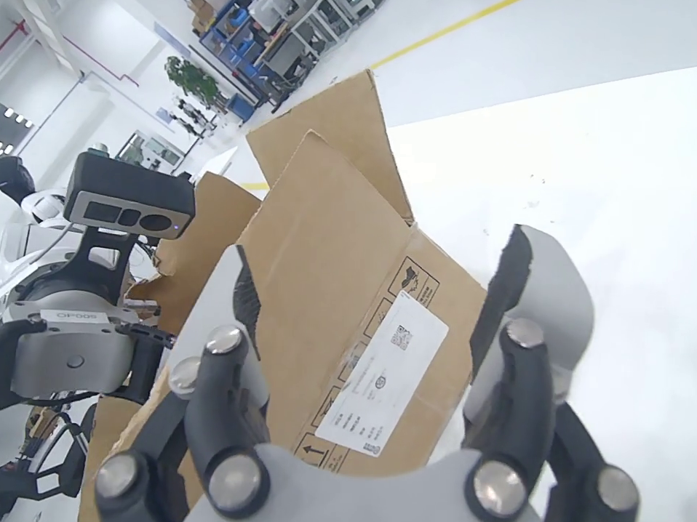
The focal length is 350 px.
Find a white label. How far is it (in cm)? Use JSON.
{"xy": [361, 421], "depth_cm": 28.0}
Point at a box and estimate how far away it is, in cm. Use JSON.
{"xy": [335, 245], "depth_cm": 24.4}
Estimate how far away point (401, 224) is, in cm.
27.3
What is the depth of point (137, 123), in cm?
648.6
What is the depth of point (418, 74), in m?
2.481
